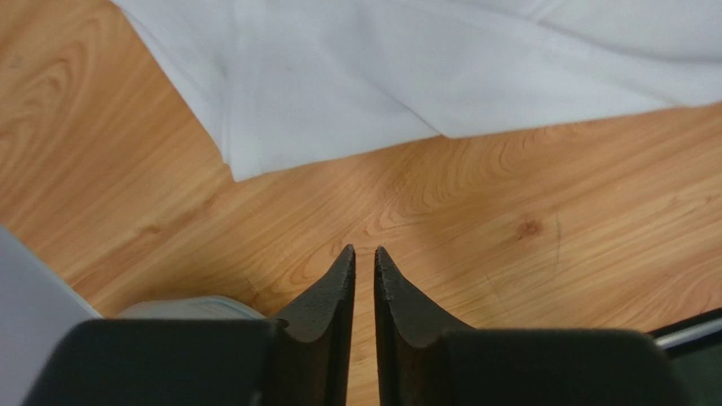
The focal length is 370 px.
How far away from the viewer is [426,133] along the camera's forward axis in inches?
8.69

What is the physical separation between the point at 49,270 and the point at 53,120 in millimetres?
143

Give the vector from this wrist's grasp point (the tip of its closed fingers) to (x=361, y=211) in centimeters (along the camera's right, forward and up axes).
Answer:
(-0.3, 9.8, 1.6)

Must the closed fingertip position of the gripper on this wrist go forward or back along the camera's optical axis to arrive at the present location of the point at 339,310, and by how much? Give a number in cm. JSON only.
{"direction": "back", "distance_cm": 6.7}

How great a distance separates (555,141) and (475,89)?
57mm

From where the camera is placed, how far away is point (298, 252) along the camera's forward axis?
0.27 metres

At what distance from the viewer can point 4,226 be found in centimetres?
29.5

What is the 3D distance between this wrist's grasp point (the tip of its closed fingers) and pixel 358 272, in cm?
12.2

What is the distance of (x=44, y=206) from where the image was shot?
282 mm

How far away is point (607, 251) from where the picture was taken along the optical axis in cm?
23.5

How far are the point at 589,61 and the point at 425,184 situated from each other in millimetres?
111

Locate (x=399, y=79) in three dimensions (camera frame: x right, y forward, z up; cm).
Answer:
(1.9, 21.0, 7.3)

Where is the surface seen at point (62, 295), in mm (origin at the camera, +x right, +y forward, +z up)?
(-271, 322, -79)

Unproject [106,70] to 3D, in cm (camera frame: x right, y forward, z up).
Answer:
(-16.6, 23.2, 8.7)

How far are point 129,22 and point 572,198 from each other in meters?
0.29

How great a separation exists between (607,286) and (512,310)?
0.210 feet

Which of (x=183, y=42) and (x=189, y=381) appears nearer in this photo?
(x=189, y=381)

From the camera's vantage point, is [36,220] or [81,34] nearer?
[81,34]

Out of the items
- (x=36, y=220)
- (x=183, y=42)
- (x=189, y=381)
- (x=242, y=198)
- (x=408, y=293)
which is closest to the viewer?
(x=189, y=381)

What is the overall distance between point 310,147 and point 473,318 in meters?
0.17

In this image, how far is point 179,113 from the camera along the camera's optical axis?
0.24 metres

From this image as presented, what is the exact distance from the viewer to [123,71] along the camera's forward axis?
0.756ft

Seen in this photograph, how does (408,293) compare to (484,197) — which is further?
(484,197)

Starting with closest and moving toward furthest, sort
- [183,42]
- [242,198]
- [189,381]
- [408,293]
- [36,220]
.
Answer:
[189,381]
[408,293]
[183,42]
[242,198]
[36,220]

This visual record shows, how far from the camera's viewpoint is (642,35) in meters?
0.18

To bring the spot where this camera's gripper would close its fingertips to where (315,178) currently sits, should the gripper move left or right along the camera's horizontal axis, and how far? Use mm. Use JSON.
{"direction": "left", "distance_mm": 33}

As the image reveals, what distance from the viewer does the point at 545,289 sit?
0.25 metres
